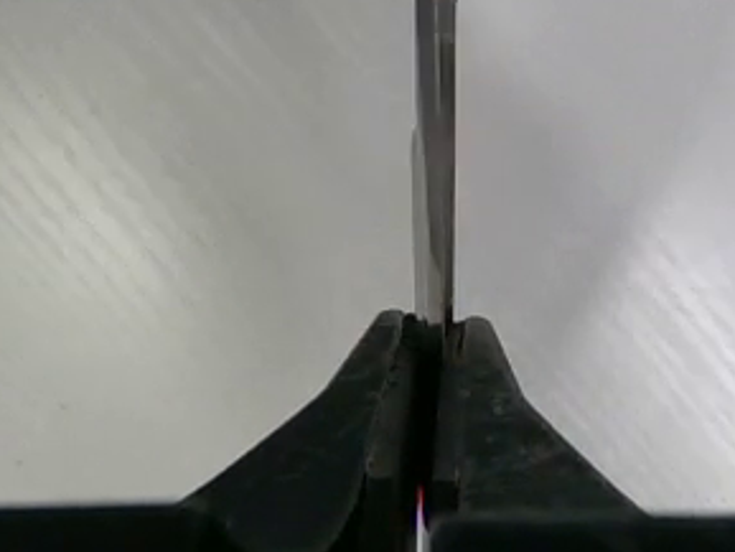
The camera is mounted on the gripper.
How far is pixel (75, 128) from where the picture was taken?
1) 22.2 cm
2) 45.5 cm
1) 22.2 cm

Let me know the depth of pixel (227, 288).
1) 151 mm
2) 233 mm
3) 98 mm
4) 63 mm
2) 233 mm

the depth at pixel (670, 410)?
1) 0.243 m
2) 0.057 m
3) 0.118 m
1) 0.243 m

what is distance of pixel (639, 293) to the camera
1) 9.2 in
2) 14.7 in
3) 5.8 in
1) 9.2 in

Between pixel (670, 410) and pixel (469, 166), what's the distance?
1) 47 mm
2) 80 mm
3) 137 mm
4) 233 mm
2) 80 mm

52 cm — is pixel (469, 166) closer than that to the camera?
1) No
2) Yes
2) Yes

